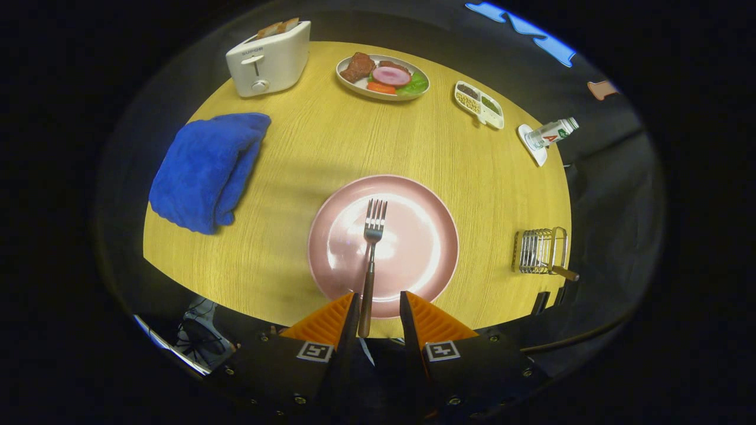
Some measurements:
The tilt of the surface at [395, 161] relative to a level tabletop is 0°.
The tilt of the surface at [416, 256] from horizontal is 2°.
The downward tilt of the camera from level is 74°.
